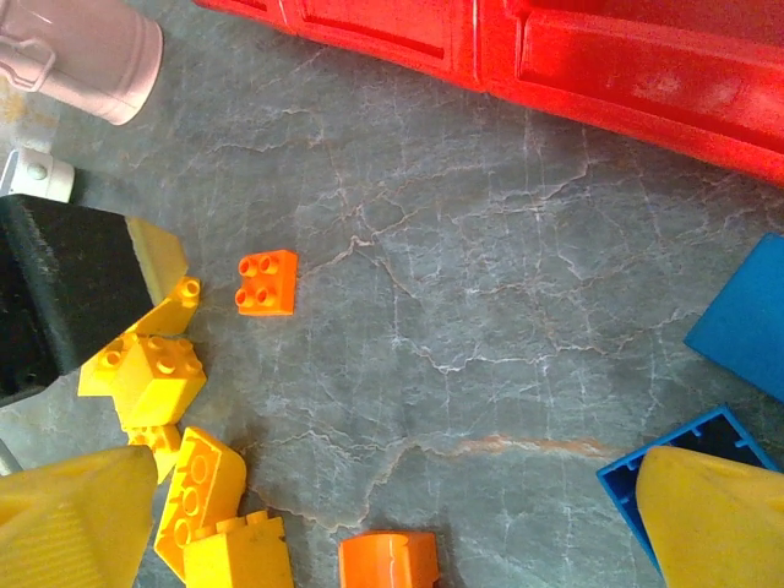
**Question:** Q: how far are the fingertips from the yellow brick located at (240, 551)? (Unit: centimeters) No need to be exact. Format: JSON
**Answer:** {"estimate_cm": 15}

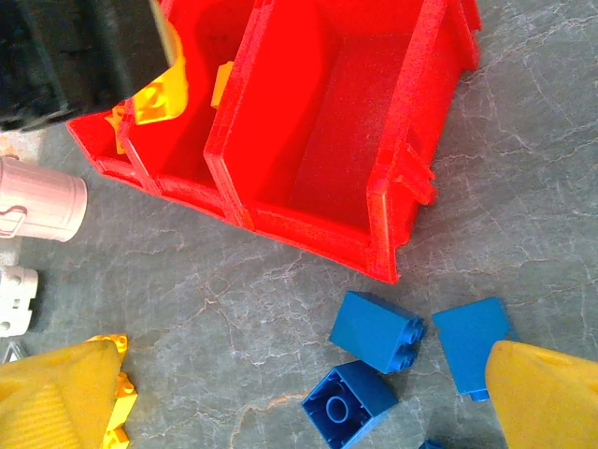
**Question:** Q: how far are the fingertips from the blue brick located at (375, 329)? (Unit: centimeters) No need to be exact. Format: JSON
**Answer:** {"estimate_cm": 12}

